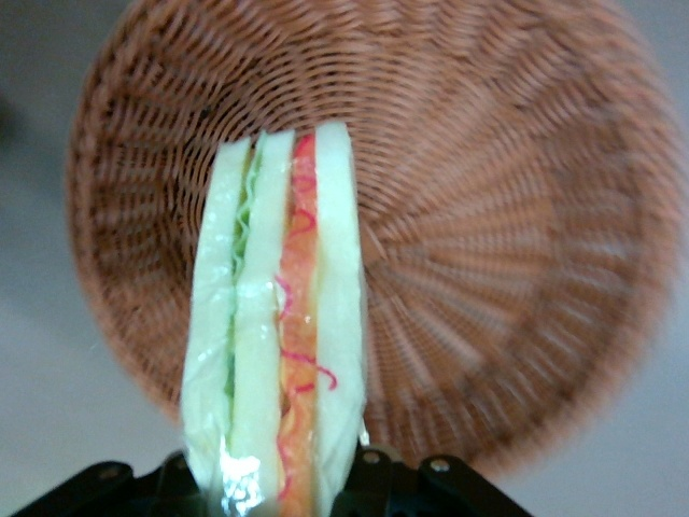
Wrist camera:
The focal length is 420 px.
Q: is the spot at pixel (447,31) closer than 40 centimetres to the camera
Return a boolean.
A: true
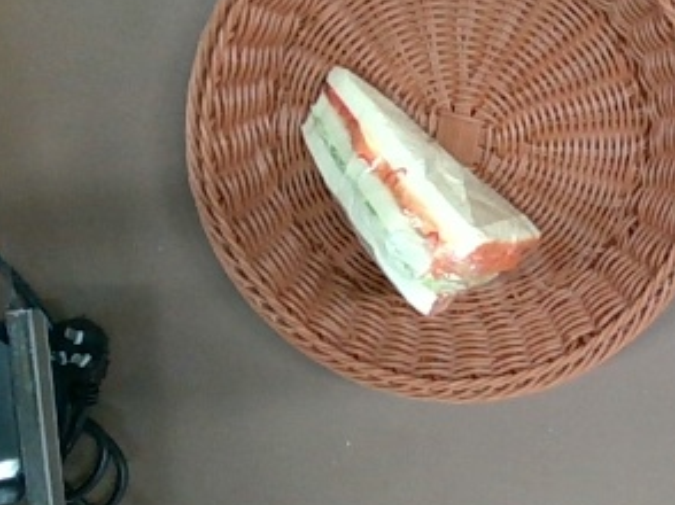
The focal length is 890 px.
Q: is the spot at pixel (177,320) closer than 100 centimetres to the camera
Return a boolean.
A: true
